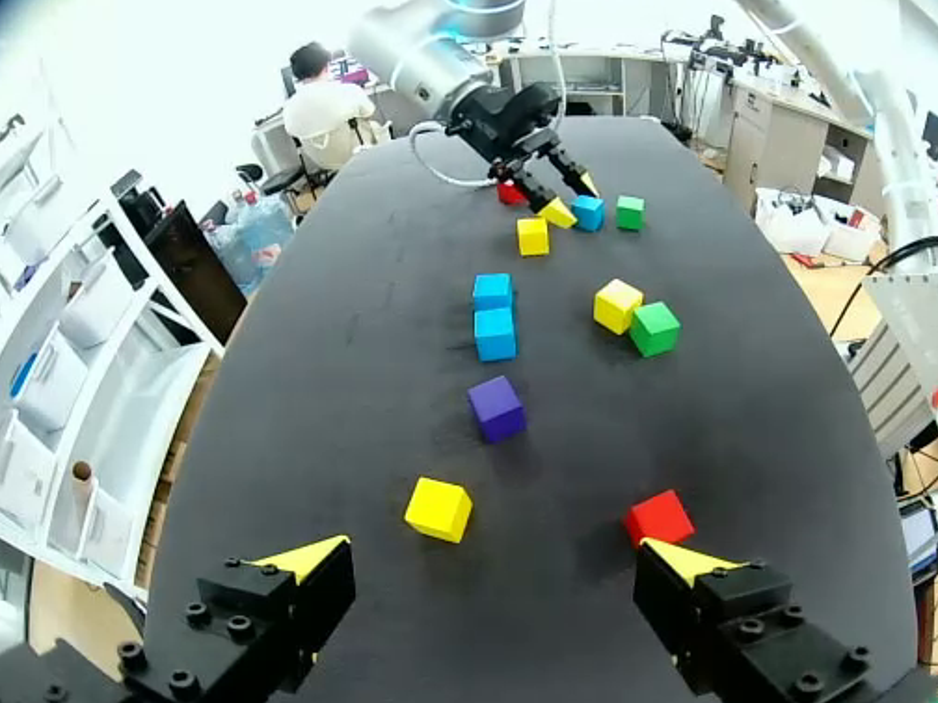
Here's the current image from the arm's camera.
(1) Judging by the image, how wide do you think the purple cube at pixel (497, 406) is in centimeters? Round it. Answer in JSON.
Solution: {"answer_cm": 3}
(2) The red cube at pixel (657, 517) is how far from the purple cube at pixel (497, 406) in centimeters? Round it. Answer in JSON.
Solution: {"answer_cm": 13}
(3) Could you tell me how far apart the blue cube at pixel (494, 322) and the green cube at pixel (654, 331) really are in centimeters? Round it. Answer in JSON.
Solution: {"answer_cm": 13}
